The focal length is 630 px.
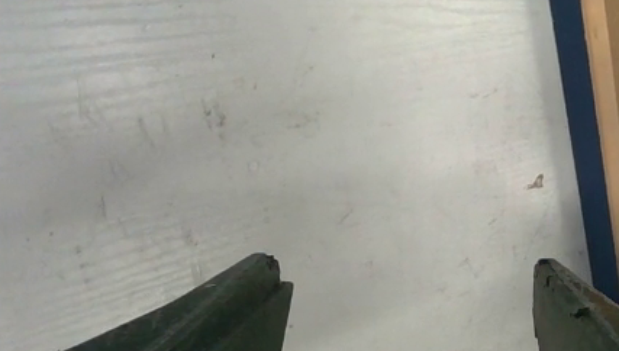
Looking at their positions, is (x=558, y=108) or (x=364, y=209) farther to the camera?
(x=558, y=108)

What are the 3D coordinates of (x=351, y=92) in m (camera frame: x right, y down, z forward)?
(0.017, -0.032, 0.243)

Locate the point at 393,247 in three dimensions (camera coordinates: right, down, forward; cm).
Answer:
(3.6, 3.0, 26.2)

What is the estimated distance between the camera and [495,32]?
0.870 ft

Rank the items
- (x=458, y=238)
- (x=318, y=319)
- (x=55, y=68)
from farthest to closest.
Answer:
(x=458, y=238) > (x=318, y=319) > (x=55, y=68)

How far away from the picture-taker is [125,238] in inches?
8.65

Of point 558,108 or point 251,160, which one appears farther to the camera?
point 558,108

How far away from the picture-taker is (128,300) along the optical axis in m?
0.223

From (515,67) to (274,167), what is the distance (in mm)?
120

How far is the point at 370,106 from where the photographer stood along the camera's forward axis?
24.7cm

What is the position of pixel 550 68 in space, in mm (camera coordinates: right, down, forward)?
(113, -50, 282)

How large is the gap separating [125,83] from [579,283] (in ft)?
0.508

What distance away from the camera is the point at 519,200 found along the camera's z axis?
286mm

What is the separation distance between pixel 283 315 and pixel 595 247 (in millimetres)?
218

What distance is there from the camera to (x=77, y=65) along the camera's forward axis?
0.677ft

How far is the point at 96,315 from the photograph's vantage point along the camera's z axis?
220mm

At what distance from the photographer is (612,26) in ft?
0.922

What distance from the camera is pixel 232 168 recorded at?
0.753ft

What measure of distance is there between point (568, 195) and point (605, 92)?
0.182ft

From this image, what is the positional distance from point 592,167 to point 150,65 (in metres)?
0.204

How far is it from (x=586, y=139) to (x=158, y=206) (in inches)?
7.64

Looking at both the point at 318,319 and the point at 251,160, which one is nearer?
the point at 251,160

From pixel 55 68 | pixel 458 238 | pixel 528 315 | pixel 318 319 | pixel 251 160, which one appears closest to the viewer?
pixel 55 68
